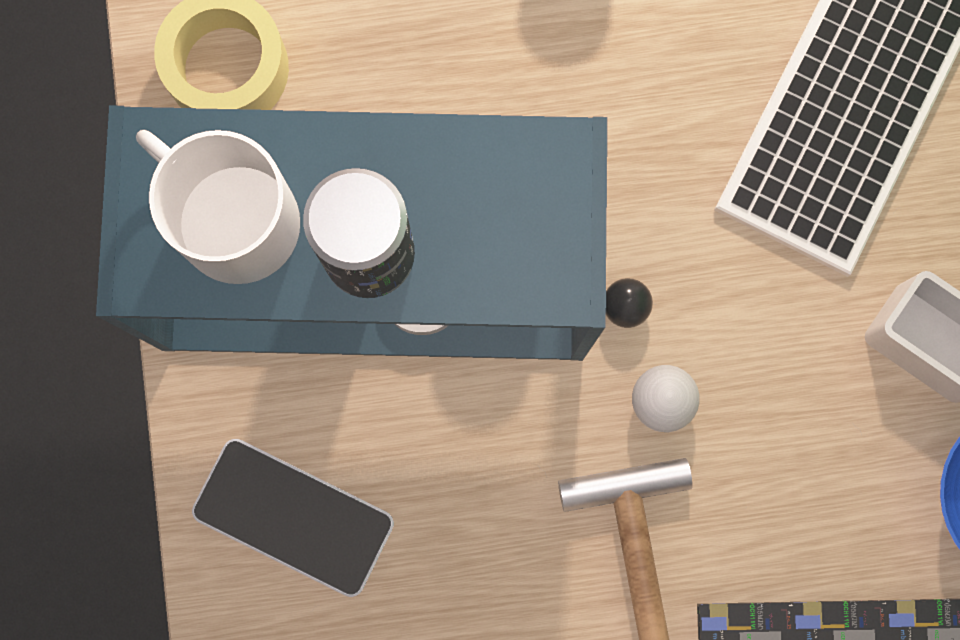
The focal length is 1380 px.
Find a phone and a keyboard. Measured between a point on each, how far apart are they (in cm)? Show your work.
Phone: at (293, 517), depth: about 117.0 cm
Keyboard: at (842, 124), depth: about 121.4 cm
Gap in the image plane: about 58.5 cm
Depth gap = 121.4 - 117.0 = 4.4 cm
Distance = sqrt(gap in the image plane^2 + depth gap^2) = sqrt(58.5^2 + 4.4^2) = 58.7 cm
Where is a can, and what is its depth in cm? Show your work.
Location: (360, 232)
Edges: (316, 255), (405, 211)
Span in pixels = sqrt((405 - 316)^2 + (255 - 211)^2) = 99 px
Actual span: about 6.3 cm
Distance from the camera = focal length * actual span / span in pixels = 1380 * 6.3 / 99 = 87.8 cm
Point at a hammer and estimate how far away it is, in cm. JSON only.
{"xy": [633, 527], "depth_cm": 115.3}
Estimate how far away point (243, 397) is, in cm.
119.2
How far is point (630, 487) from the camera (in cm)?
115.6
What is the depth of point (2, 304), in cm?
200.4
